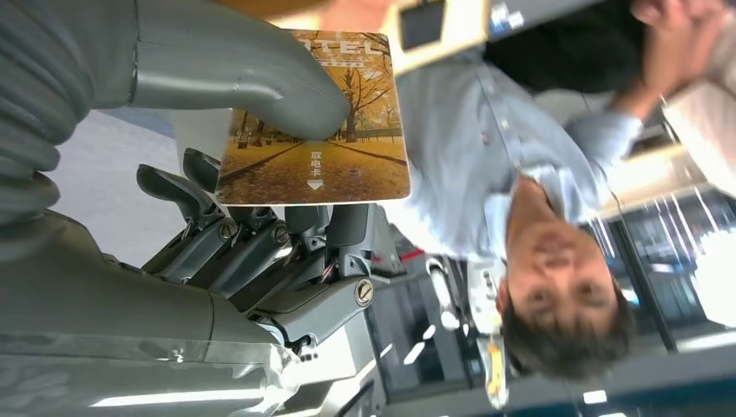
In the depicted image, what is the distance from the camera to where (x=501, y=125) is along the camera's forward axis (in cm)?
47.9

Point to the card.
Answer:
(316, 168)
